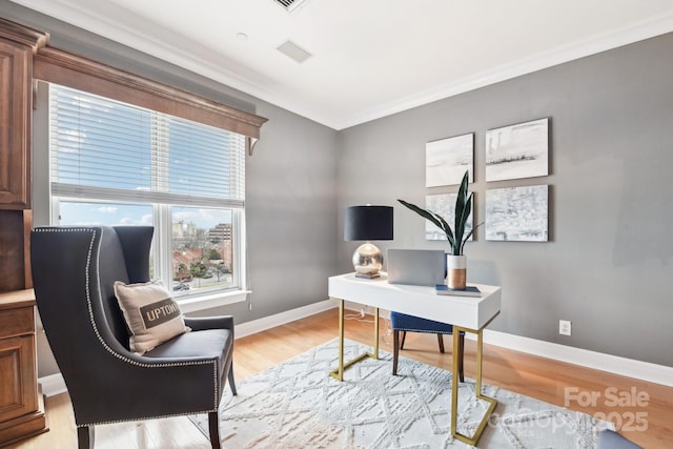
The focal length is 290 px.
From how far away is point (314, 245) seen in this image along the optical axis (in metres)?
3.73

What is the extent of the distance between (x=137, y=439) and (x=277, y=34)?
9.02 ft

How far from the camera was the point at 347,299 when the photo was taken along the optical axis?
1.99 m

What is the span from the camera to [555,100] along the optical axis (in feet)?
7.98

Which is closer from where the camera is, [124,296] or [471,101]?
[124,296]

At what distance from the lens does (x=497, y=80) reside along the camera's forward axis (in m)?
2.71

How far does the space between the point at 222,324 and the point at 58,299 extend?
861mm

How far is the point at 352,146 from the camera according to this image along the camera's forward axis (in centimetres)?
388

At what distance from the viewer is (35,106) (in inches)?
71.2

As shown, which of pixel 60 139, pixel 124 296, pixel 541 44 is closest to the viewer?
pixel 124 296

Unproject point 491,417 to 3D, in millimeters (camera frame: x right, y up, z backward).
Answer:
(903, -1127, -1668)

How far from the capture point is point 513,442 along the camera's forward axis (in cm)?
148

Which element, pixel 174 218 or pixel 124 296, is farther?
pixel 174 218

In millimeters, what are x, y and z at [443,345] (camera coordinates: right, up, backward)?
(957, -1084, -2568)

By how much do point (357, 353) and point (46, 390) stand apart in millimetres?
2179

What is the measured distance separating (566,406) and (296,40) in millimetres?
3172

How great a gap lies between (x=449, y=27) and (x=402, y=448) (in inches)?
107

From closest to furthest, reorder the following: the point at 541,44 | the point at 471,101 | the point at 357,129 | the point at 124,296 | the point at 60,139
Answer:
1. the point at 124,296
2. the point at 60,139
3. the point at 541,44
4. the point at 471,101
5. the point at 357,129

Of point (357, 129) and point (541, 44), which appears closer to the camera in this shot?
point (541, 44)

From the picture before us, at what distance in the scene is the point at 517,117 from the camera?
2.61 metres

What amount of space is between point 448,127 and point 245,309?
112 inches

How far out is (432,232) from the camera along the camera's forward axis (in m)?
3.10

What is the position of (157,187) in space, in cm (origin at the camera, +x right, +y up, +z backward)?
(-149, 31, -238)
